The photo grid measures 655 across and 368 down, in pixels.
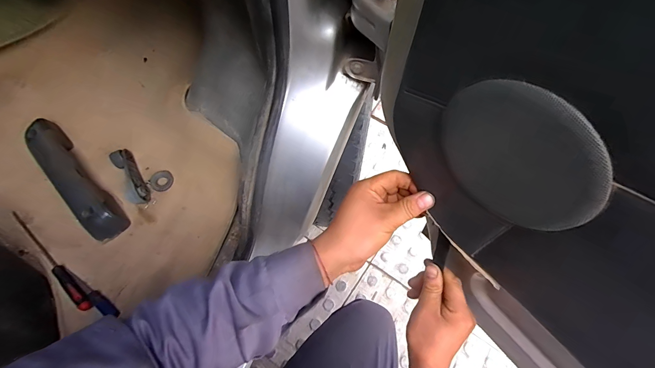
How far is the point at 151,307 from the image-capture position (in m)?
0.34

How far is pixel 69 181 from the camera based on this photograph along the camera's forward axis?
1.848 feet

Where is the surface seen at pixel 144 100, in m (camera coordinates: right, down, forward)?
(-0.413, -0.188, 0.719)

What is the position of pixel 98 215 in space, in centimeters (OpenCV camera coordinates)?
(-37.1, 5.1, 51.5)

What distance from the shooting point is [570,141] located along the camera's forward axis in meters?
0.19

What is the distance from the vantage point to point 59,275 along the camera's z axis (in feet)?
1.61

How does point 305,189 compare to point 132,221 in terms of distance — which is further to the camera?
point 132,221

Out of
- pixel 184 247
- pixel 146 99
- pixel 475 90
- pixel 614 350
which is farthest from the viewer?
pixel 146 99

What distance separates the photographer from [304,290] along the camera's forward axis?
1.144 ft

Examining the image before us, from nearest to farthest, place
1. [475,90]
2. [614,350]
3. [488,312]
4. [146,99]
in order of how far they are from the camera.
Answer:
[475,90]
[614,350]
[488,312]
[146,99]

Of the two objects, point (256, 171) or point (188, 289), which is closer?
point (188, 289)

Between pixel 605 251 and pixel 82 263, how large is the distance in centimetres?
72.0

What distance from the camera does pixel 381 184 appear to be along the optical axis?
1.194 feet

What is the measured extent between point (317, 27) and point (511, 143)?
24.9 centimetres

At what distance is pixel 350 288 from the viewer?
2.988 feet

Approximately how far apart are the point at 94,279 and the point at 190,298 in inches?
10.80

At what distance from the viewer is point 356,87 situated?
1.356 ft

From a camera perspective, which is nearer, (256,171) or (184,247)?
(256,171)

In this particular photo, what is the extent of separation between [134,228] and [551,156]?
0.58 metres

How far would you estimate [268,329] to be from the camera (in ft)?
1.15

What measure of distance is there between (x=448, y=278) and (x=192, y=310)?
303 millimetres

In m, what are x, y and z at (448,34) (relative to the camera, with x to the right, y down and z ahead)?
(0.116, -0.143, 0.303)

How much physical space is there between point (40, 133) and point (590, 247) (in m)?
0.83
